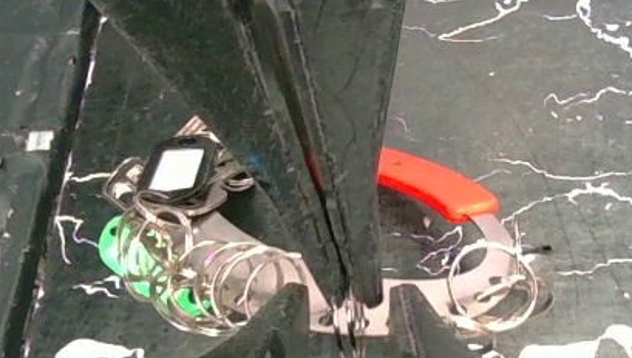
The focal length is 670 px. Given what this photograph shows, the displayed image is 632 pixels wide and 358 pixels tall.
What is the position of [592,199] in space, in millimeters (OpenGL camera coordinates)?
(100, -7, -233)

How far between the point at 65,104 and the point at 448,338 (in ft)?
0.733

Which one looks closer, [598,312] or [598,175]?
[598,312]

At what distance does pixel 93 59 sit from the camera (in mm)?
288

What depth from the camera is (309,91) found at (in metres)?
0.108

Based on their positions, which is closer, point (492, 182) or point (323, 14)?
point (323, 14)

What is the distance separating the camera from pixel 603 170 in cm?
23.7

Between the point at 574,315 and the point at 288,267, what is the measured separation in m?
0.097

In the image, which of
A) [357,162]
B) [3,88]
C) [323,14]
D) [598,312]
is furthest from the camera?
[3,88]

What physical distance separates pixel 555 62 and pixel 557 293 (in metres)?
0.095

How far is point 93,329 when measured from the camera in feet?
0.778

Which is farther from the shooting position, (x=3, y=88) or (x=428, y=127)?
(x=3, y=88)

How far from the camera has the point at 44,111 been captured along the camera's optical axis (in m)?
0.283

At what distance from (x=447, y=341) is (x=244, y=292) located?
12.0 cm

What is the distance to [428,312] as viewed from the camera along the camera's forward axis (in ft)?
0.387

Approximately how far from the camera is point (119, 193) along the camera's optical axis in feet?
0.852

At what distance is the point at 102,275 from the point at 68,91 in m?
0.084

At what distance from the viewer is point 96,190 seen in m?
0.261

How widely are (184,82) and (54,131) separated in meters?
0.193

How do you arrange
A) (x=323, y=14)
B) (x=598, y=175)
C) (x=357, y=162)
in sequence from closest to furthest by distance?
1. (x=323, y=14)
2. (x=357, y=162)
3. (x=598, y=175)

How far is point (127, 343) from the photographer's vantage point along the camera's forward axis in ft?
0.765

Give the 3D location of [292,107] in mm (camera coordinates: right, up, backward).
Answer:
(-4, 12, -113)

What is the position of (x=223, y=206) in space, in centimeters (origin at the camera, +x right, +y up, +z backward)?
(-3.3, -1.0, -24.9)
